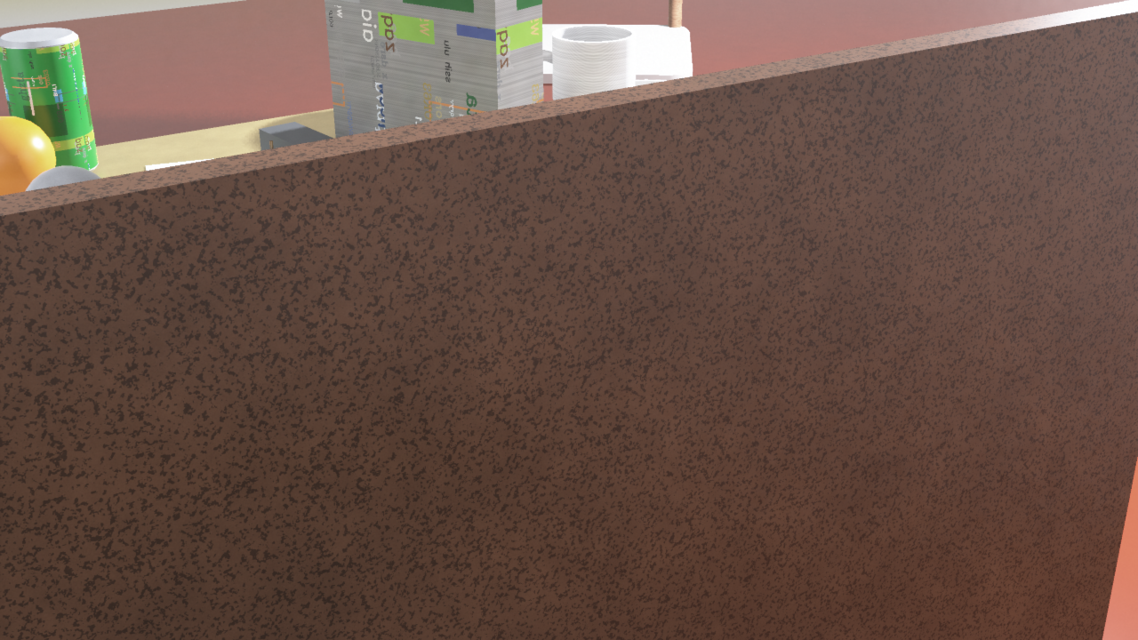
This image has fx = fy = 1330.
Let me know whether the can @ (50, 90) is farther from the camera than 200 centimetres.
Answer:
no
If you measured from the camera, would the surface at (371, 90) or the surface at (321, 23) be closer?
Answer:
the surface at (371, 90)
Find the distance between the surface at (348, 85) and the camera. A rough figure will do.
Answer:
approximately 115 centimetres
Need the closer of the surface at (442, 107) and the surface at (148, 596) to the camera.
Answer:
the surface at (148, 596)
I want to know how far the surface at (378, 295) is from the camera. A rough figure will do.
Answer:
approximately 48 centimetres
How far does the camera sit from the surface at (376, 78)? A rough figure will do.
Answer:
approximately 113 centimetres
